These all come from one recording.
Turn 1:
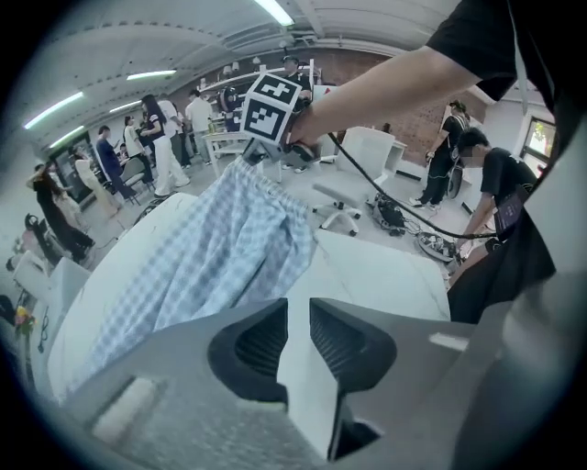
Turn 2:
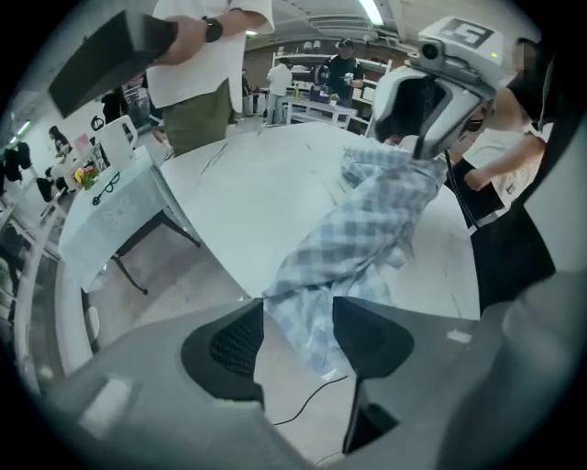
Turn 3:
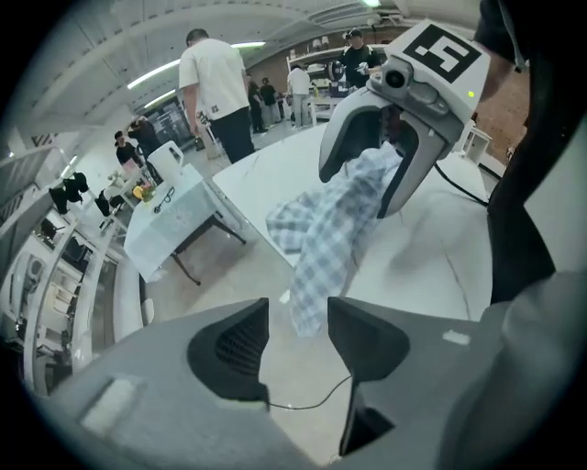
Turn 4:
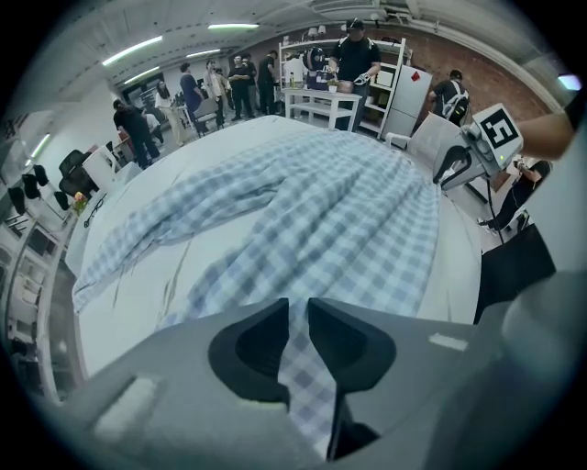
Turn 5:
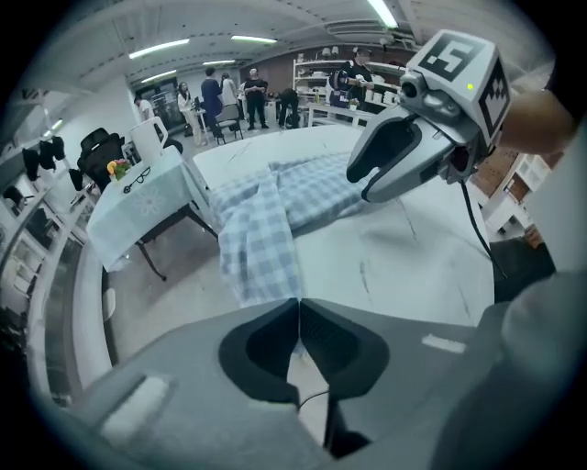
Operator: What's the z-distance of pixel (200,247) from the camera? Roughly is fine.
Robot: approximately 0.97 metres
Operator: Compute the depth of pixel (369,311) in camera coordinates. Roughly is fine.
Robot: approximately 0.11 metres
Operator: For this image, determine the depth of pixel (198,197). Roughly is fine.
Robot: approximately 0.65 metres
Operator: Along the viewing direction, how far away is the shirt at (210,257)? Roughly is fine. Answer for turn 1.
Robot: approximately 0.19 metres
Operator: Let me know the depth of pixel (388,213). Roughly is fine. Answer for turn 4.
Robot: approximately 0.16 metres
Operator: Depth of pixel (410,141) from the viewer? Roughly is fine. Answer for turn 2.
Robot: approximately 1.12 metres
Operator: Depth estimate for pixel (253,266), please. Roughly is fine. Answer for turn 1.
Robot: approximately 0.18 metres
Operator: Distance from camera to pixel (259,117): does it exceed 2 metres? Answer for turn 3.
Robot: yep
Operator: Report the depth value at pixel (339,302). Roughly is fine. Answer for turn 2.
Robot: approximately 0.08 metres
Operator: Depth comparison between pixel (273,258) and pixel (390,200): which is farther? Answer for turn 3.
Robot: pixel (273,258)
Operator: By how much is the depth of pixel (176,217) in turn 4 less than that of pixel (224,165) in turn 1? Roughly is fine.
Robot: 2.44 metres
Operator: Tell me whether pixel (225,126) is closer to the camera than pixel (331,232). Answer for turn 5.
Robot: nope
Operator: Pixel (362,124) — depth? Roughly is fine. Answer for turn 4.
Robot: approximately 2.32 metres
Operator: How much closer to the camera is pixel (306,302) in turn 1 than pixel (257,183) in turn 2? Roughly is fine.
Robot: 0.06 metres
